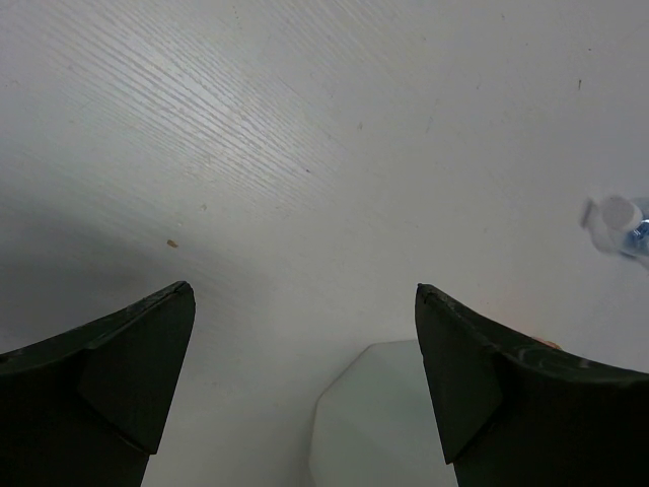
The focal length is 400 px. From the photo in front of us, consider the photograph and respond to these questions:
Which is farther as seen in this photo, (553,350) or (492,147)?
(492,147)

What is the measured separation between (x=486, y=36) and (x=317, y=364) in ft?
0.972

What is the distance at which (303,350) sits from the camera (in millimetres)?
304

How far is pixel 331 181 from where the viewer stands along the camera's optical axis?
0.928 ft

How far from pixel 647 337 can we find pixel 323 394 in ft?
1.778

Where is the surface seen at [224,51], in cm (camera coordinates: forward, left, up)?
(23.2, 5.4, 11.5)

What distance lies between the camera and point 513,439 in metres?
0.074

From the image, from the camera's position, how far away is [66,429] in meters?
0.075

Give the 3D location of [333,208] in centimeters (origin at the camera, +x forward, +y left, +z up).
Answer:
(28.9, -1.2, 2.8)

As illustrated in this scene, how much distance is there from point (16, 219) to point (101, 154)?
0.177 ft

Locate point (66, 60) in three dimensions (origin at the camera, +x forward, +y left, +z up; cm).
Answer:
(19.9, 12.7, 9.5)

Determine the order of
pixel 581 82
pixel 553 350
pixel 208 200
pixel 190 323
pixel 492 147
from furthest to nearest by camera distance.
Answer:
pixel 581 82, pixel 492 147, pixel 208 200, pixel 190 323, pixel 553 350

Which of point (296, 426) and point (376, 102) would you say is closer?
point (376, 102)

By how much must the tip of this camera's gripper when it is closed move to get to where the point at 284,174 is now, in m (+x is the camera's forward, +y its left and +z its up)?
(0.117, 0.016, 0.066)

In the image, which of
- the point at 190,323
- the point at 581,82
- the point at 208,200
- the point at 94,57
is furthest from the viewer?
the point at 581,82

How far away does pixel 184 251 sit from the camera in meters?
0.247

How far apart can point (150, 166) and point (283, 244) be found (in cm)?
9.8

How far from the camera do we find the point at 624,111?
0.429 metres

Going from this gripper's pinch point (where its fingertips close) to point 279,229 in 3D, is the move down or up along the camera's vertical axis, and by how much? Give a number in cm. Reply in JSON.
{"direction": "up", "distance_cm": 2.9}

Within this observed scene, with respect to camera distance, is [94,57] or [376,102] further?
[376,102]

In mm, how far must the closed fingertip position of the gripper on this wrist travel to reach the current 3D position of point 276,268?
131

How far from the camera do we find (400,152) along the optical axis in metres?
0.305

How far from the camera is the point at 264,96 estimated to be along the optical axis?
249 millimetres

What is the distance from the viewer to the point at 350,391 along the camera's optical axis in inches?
11.76

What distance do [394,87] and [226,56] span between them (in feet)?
0.408

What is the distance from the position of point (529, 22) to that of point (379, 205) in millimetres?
211

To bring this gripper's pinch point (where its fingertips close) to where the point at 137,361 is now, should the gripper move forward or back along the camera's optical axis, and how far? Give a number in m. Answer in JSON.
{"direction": "back", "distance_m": 0.046}
